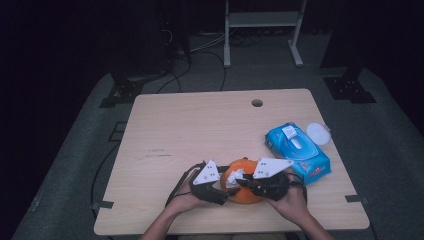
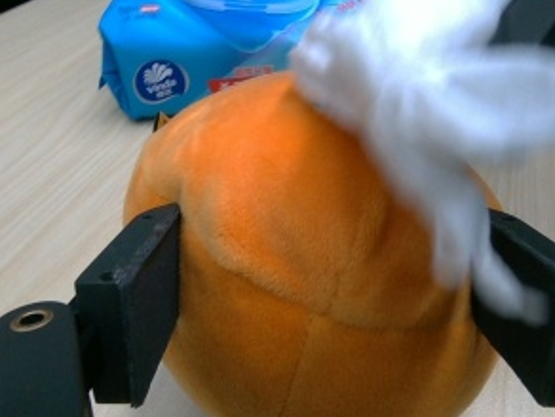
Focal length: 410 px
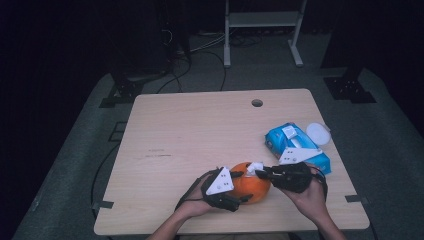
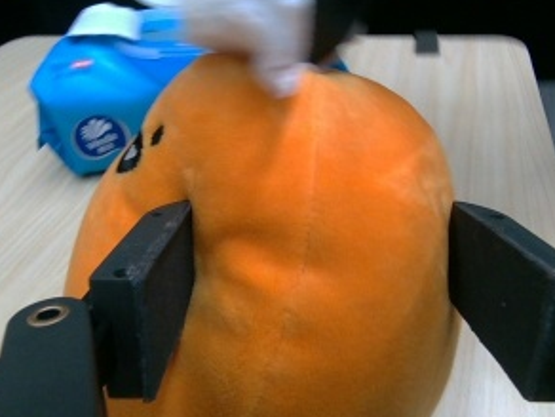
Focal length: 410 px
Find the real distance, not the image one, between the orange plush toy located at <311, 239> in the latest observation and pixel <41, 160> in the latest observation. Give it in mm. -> 302 mm.
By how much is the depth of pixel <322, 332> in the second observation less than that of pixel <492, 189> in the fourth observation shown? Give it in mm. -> 158 mm.
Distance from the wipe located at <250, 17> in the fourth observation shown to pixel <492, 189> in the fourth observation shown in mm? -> 200 mm.
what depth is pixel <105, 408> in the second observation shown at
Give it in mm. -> 157 mm.
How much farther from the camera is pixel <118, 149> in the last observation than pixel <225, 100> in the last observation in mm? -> 183 mm.
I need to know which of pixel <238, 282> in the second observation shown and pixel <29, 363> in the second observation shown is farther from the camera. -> Pixel <238, 282> in the second observation shown.
